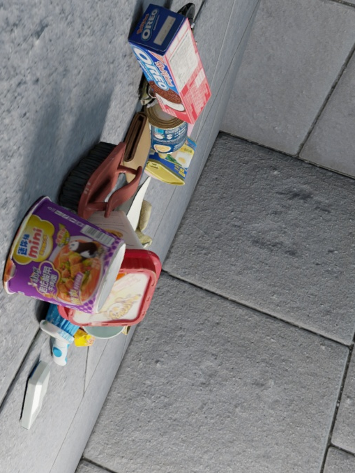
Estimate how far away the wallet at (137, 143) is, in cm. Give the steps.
Opposite edges: (137, 112), (129, 182)
Actual size parallel to the image plane ≈ 11.3 cm
Apparent size = √((137 - 129)² + (182 - 112)²) = 70 px
Focal length ≈ 640 px
Depth = focal length · actual size / apparent size = 640 · 11.3 / 70 = 103.3 cm
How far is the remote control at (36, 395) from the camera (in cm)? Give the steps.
Opposite edges: (43, 360), (25, 429)
Actual size parallel to the image plane ≈ 11.1 cm
Apparent size = √((43 - 25)² + (429 - 360)²) = 71 px
Depth = focal length · actual size / apparent size = 640 · 11.1 / 71 = 100.1 cm
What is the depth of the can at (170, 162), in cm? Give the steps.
Opposite edges: (188, 137), (173, 184)
Actual size parallel to the image plane ≈ 9.3 cm
Apparent size = √((188 - 173)² + (184 - 137)²) = 49 px
Depth = focal length · actual size / apparent size = 640 · 9.3 / 49 = 121.5 cm
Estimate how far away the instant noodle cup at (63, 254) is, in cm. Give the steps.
Opposite edges: (13, 239), (113, 283)
Actual size parallel to the image plane ≈ 11.5 cm
Apparent size = √((113 - 13)² + (283 - 239)²) = 109 px
Depth = focal length · actual size / apparent size = 640 · 11.5 / 109 = 67.5 cm
